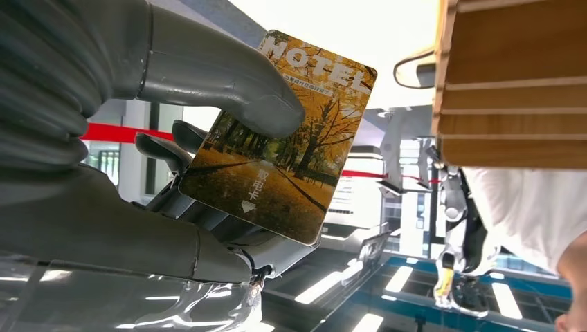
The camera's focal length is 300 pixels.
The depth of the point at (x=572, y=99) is 159 mm.
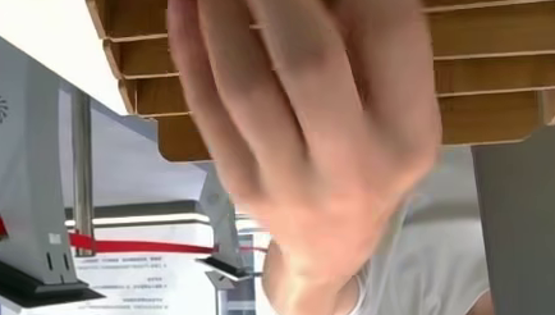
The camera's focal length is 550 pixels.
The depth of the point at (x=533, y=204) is 340 mm.
